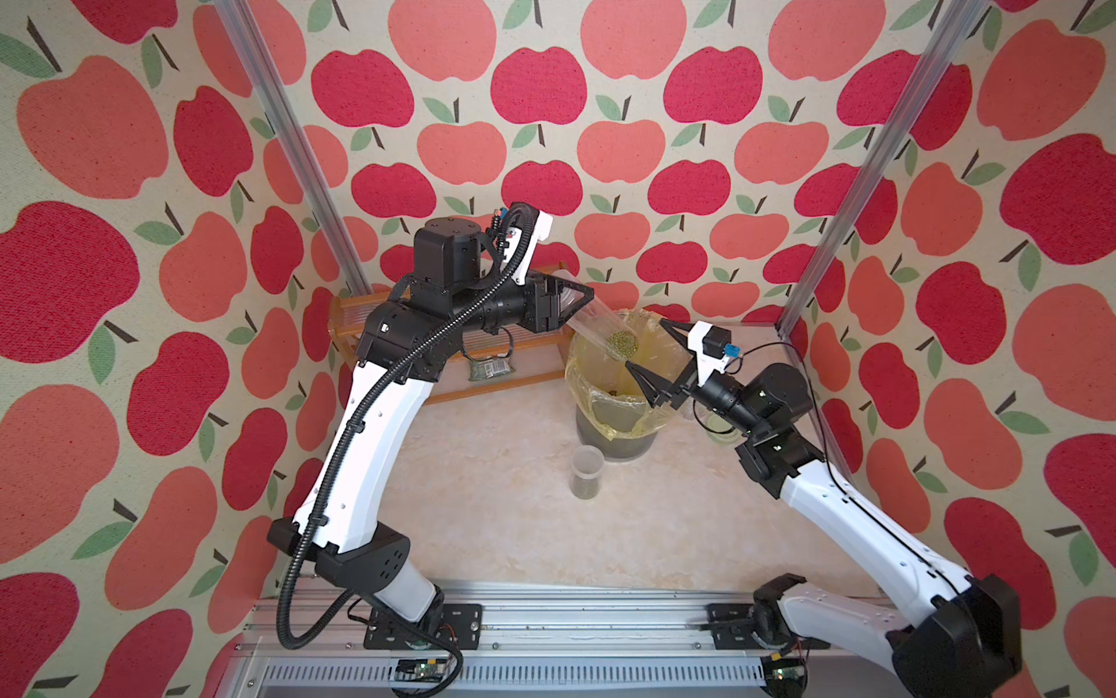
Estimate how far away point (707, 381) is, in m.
0.601
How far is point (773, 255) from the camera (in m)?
1.101
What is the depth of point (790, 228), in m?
1.038
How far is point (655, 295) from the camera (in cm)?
120.4
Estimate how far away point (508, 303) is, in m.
0.498
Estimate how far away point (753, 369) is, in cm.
113.6
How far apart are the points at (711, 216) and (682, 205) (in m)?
0.076
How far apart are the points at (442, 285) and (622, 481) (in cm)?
66.2
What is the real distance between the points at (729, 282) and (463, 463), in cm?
84.5
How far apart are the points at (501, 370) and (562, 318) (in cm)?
57.1
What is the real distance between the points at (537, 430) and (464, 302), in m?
0.590
